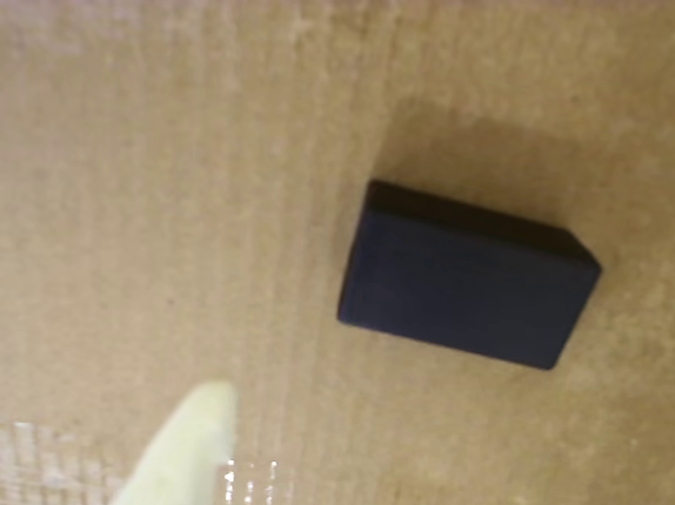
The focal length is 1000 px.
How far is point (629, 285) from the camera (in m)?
0.163
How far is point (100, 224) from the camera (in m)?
0.151
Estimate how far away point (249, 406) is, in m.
0.176
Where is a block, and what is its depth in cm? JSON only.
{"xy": [468, 276], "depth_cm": 13.7}
